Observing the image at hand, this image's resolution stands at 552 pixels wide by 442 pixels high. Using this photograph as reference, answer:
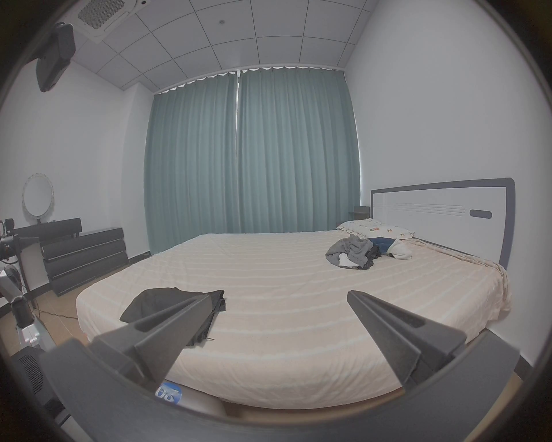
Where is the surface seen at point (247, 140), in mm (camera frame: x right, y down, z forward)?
(-372, -1080, 1836)

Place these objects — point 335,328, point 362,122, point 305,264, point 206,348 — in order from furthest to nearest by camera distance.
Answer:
point 362,122
point 305,264
point 335,328
point 206,348

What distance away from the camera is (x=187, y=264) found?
74.9cm

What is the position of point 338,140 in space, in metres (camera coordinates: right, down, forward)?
(0.867, -1.114, 1.811)

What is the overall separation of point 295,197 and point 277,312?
1.64 meters

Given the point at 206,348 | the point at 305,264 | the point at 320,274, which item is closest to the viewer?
the point at 206,348

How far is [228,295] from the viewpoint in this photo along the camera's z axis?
19.36 inches

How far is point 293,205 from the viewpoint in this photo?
1.93 metres

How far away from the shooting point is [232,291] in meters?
0.52

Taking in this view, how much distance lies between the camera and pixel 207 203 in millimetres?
1948

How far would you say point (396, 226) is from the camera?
1068 millimetres

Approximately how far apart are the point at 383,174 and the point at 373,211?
0.44m

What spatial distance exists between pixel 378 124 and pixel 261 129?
1462mm

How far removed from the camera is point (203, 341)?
0.920 feet

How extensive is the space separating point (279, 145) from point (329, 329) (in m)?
1.98

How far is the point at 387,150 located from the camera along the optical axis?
4.081ft

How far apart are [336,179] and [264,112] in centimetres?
135.9

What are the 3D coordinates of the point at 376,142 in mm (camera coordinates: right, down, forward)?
(1164, -909, 1400)

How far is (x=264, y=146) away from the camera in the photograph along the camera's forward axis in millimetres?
1843

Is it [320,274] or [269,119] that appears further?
[269,119]

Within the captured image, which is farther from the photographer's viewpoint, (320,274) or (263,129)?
(263,129)

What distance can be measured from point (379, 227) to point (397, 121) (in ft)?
3.45

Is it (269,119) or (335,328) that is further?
(269,119)
